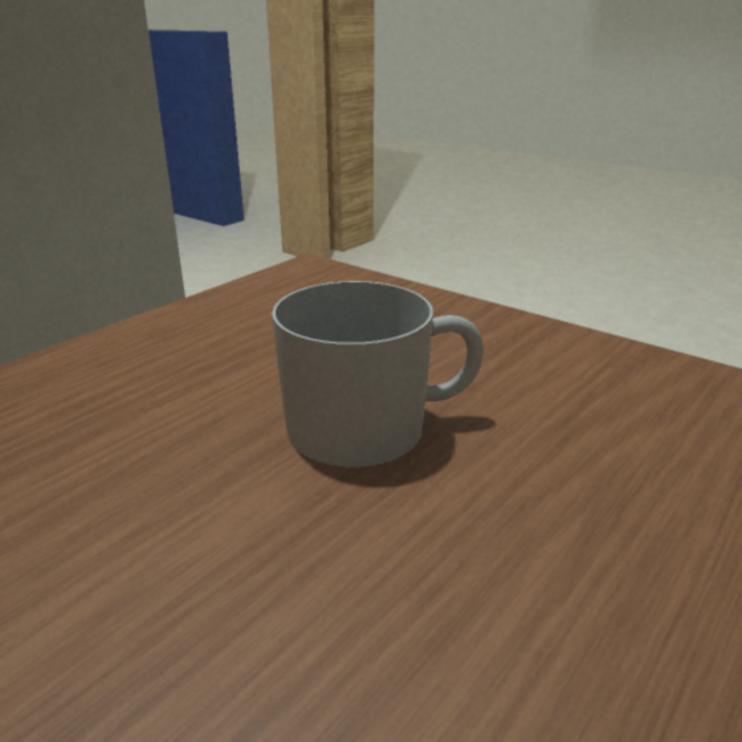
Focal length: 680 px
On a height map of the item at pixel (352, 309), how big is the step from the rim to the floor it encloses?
3 inches
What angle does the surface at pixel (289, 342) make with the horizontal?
89°
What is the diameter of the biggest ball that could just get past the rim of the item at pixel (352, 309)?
3 inches
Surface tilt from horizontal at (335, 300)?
89°
